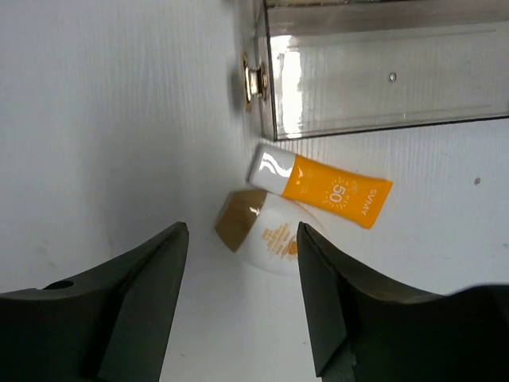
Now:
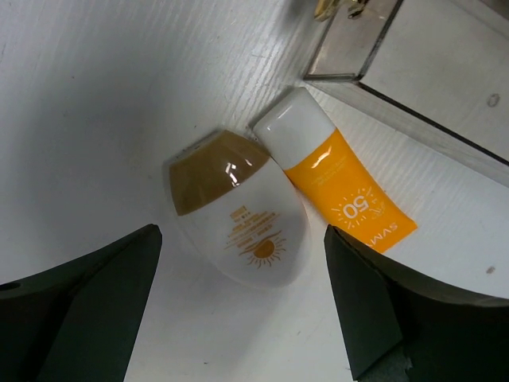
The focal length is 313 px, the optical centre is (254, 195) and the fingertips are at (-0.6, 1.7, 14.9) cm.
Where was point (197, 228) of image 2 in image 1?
[248, 254]
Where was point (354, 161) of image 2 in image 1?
[318, 167]
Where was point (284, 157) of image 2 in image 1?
[275, 188]
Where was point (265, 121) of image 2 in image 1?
[253, 174]
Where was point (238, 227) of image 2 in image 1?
[270, 242]
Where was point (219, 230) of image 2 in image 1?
[261, 249]
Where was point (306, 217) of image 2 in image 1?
[310, 215]
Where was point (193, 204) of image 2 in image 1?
[238, 241]
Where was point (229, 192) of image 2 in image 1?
[253, 224]
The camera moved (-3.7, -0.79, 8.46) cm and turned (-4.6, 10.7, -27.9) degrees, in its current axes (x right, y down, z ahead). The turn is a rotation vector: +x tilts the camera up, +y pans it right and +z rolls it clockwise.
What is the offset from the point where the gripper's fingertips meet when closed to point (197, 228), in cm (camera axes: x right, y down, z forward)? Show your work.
Match in image 1: (248, 254)
Lens distortion: small
Corrected for the turn = (248, 254) rotated by (4.6, -10.7, 27.9) degrees = (170, 207)
Parallax in x = 170 - 197 = -27 px
Pixels from centre = 170 - 254 = -84 px
Depth = (focal length * move right - pixels from centre * move ahead) / parallax = (313 * (-3.7) - (-84) * 8.46) / (-27) = (-1158.1 - (-710.64)) / (-27) = -447.46 / (-27) = 16.6 cm
Right of the camera = (x - centre x) * depth / focal length = (197 - 254) * 16.6 / 313 = -3.0 cm
Down from the camera = (y - centre y) * depth / focal length = (228 - 195) * 16.6 / 313 = 1.8 cm
Offset = (right, down, depth) - fingertips = (-3.0, 1.8, 16.6) - (-0.6, 1.7, 14.9) = (-2.4, 0.1, 1.7) cm
Would closing now pinch that exact spot? maybe
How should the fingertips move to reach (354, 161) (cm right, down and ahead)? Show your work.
Match in image 1: (318, 167)
Lens distortion: small
Corrected for the turn = (318, 167) rotated by (4.6, -10.7, 27.9) degrees = (273, 162)
Parallax in x = 273 - 354 = -81 px
Pixels from centre = 273 - 254 = 19 px
Depth = (focal length * move right - pixels from centre * move ahead) / parallax = (313 * (-3.7) - 19 * 8.46) / (-81) = (-1158.1 - 160.74) / (-81) = -1318.84 / (-81) = 16.3 cm
Right of the camera = (x - centre x) * depth / focal length = (354 - 254) * 16.3 / 313 = 5.2 cm
Down from the camera = (y - centre y) * depth / focal length = (161 - 195) * 16.3 / 313 = -1.8 cm
Offset = (right, down, depth) - fingertips = (5.2, -1.8, 16.3) - (-0.6, 1.7, 14.9) = (5.8, -3.5, 1.4) cm
Would closing now pinch that exact spot? no
